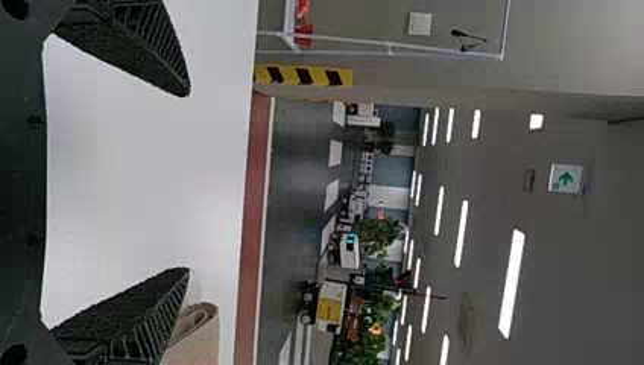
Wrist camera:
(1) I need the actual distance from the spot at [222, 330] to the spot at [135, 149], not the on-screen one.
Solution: approximately 0.35 m
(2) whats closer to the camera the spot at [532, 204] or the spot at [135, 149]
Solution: the spot at [135, 149]
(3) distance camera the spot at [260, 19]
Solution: approximately 2.04 m
